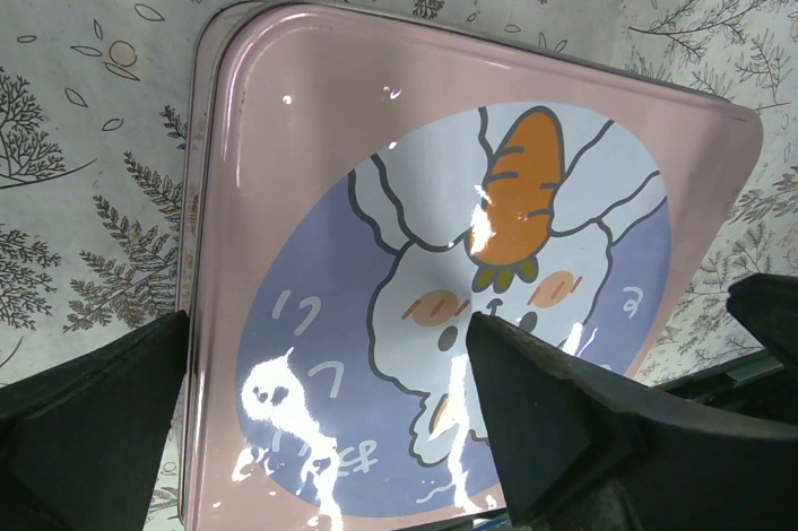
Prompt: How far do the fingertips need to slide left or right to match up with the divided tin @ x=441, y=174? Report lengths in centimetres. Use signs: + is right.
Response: +2.9

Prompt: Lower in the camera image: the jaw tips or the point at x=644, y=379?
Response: the point at x=644, y=379

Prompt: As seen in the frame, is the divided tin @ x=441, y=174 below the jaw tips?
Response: no

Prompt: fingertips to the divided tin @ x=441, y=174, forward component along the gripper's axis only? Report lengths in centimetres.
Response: 2.0

